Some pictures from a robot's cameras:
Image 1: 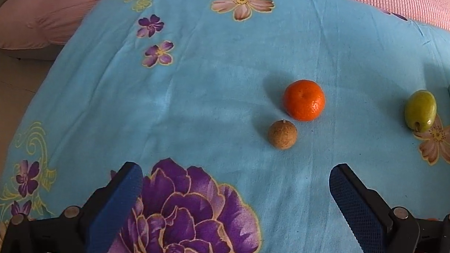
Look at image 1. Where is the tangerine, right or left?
Right.
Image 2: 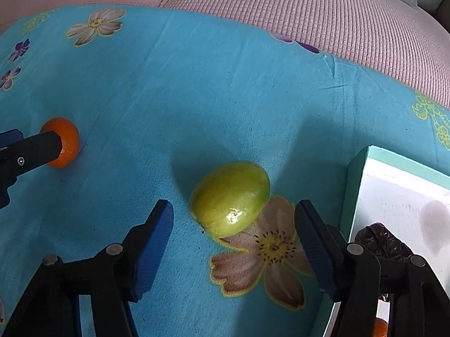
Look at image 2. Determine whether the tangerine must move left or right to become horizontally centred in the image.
Right.
